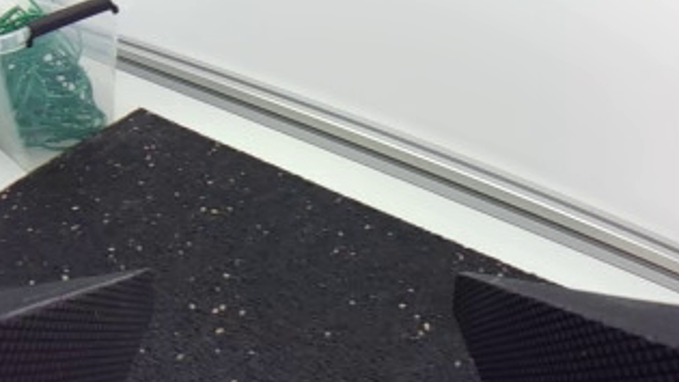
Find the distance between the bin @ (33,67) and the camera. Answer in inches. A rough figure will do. 17 in
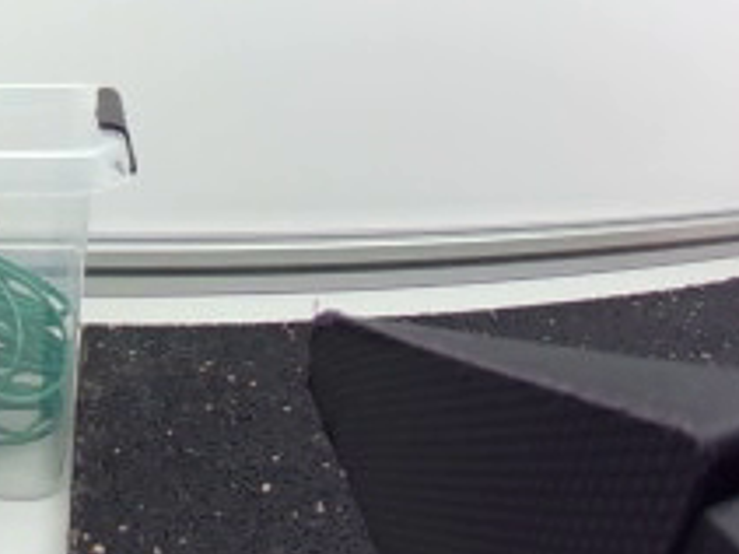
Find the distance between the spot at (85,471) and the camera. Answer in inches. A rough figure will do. 14 in
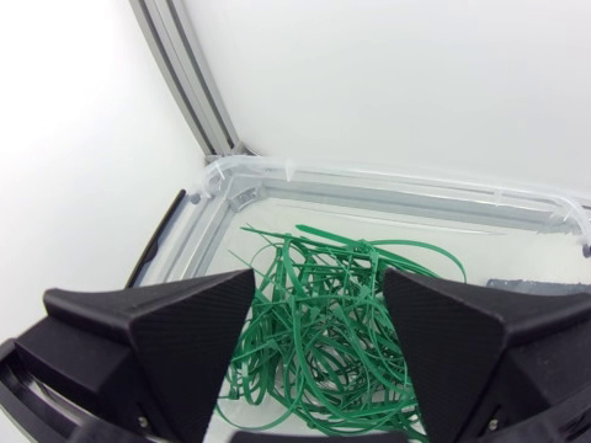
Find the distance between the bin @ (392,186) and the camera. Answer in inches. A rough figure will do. 13 in
